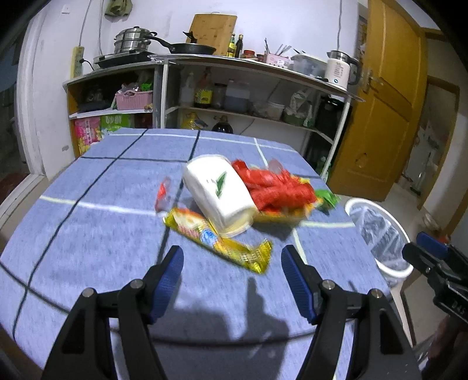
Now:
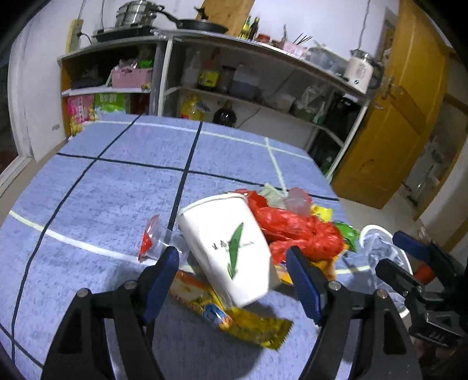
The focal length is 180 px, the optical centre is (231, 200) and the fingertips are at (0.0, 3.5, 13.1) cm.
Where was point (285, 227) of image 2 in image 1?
[261, 180]
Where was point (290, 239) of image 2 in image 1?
[266, 188]
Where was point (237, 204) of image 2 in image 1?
[222, 163]
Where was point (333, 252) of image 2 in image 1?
[305, 199]
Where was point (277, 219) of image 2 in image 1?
[254, 175]
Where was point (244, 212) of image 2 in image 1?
[227, 166]
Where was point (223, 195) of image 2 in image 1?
[212, 157]
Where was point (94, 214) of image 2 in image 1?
[118, 190]
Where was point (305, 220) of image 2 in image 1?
[277, 175]
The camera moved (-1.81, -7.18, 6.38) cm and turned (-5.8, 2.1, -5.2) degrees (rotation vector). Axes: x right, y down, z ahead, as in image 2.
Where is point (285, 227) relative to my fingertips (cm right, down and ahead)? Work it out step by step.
In image 1: (261, 180)
Lens distortion: small
With the camera's turn undone = (261, 180) rotated by (5.8, -2.1, 5.2) degrees = (257, 164)
Disparity in y = 164 − 227 = -63 px
Pixels from centre = 164 − 200 = -36 px
Depth = (focal length × move down − pixels from centre × move ahead) ÷ disparity = (180 × (-7.18) − (-36) × 6.38) ÷ (-63) = (-1292.4 − (-229.68)) ÷ (-63) = -1062.72 ÷ (-63) = 16.9 cm
Right of the camera ≈ 5.2 cm
Down from the camera ≈ 2.6 cm
From the fingertips = (right, down, depth) − fingertips = (5.2, 2.6, 16.9) − (0.0, 3.5, 13.1) = (5.2, -0.9, 3.8) cm
Between the fingers? no
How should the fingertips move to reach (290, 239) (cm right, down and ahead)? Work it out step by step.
In image 1: (266, 188)
Lens distortion: small
With the camera's turn undone = (266, 188) rotated by (5.8, -2.1, 5.2) degrees = (261, 173)
Disparity in y = 173 − 239 = -66 px
Pixels from centre = 173 − 200 = -27 px
Depth = (focal length × move down − pixels from centre × move ahead) ÷ disparity = (180 × (-7.18) − (-27) × 6.38) ÷ (-66) = (-1292.4 − (-172.26)) ÷ (-66) = -1120.14 ÷ (-66) = 17.0 cm
Right of the camera ≈ 5.9 cm
Down from the camera ≈ 3.9 cm
From the fingertips = (right, down, depth) − fingertips = (5.9, 3.9, 17.0) − (0.0, 3.5, 13.1) = (5.9, 0.4, 3.9) cm
Between the fingers? no
